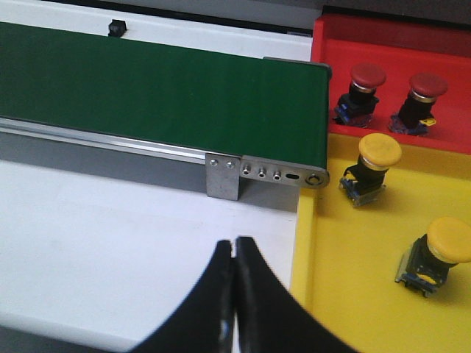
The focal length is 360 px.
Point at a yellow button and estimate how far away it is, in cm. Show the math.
Location: (449, 234)
Opposite edges: (448, 217), (448, 262)
Size in pixels = 262 − 217 = 45 px
Physical size ≈ 3.5 cm
Depth = focal length × physical size ÷ size in pixels = 360 × 3.5 ÷ 45 = 28.0 cm
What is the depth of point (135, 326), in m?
0.300
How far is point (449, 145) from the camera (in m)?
0.390
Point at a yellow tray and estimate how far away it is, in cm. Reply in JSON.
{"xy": [350, 248], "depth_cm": 34.7}
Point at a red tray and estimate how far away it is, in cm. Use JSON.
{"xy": [406, 48], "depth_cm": 55.1}
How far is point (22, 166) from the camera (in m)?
0.402
